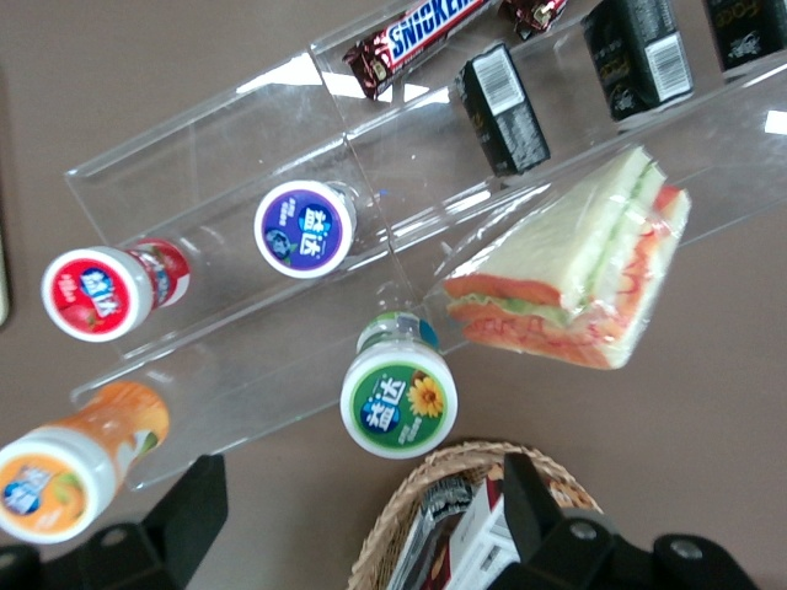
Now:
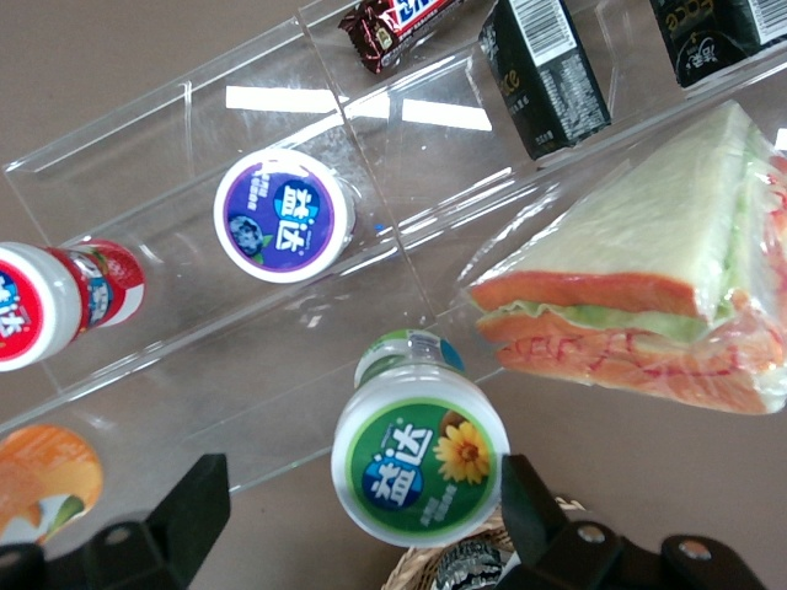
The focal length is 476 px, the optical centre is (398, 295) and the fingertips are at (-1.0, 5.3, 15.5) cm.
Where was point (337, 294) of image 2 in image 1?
[344, 284]
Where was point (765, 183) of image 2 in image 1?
[632, 219]
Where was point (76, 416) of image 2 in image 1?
[149, 375]
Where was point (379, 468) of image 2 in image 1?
[371, 406]
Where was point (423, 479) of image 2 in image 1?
[400, 414]
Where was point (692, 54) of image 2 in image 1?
[618, 100]
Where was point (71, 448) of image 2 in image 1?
[147, 398]
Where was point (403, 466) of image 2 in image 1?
[387, 405]
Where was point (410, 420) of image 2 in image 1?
[391, 375]
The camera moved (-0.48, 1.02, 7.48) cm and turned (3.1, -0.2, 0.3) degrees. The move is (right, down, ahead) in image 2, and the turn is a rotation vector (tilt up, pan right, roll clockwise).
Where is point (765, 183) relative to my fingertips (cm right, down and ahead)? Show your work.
Match in image 1: (632, 219)
Lens distortion: small
Without the rotation = (632, 219) rotated by (-3.1, 0.2, -0.3) degrees = (632, 244)
Parallax in x = 632 - 765 = -133 px
Pixels from centre = 632 - 398 = 234 px
Depth = (focal length · move right - pixels from centre · move ahead) / parallax = (476 · (-0.48) - 234 · 7.48) / (-133) = (-228.48 - 1750.32) / (-133) = -1978.8 / (-133) = 14.9 cm
Right of the camera = (x - centre x) · depth / focal length = (765 - 398) · 14.9 / 476 = 11.5 cm
Down from the camera = (y - centre y) · depth / focal length = (183 - 295) · 14.9 / 476 = -3.5 cm
Offset = (right, down, depth) - fingertips = (11.5, -3.5, 14.9) - (-1.0, 5.3, 15.5) = (12.5, -8.8, -0.6) cm
Between the fingers? no
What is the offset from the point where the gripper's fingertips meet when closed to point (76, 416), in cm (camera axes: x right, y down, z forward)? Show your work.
Match in image 1: (149, 375)
Lens distortion: small
Without the rotation = (149, 375) rotated by (-3.1, 0.2, -0.3) degrees = (149, 403)
Parallax in x = 149 - 76 = 73 px
Pixels from centre = 149 - 398 = -249 px
Depth = (focal length · move right - pixels from centre · move ahead) / parallax = (476 · (-0.48) - (-249) · 7.48) / 73 = (-228.48 - (-1862.52)) / 73 = 1634.04 / 73 = 22.4 cm
Right of the camera ≈ -15.4 cm
Down from the camera ≈ 5.7 cm
Offset = (right, down, depth) - fingertips = (-15.4, 5.7, 22.4) - (-1.0, 5.3, 15.5) = (-14.4, 0.4, 6.9) cm
Between the fingers? no
